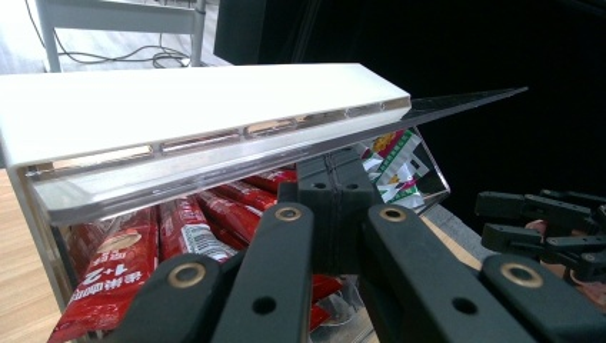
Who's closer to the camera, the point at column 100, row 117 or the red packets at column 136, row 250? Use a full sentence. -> Of the point at column 100, row 117 and the red packets at column 136, row 250, the lower depth value goes to the red packets at column 136, row 250.
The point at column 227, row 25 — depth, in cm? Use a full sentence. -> From the viewpoint of this photo, the point at column 227, row 25 is 180.4 centimetres away.
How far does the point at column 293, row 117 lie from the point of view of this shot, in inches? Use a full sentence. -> The range from the camera to the point at column 293, row 117 is 7.5 inches.
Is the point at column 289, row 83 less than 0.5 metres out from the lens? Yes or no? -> Yes
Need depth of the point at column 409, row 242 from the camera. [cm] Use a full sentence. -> Relative to the camera, the point at column 409, row 242 sits at a depth of 6.7 centimetres.
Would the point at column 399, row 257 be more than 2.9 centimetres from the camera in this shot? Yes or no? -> Yes
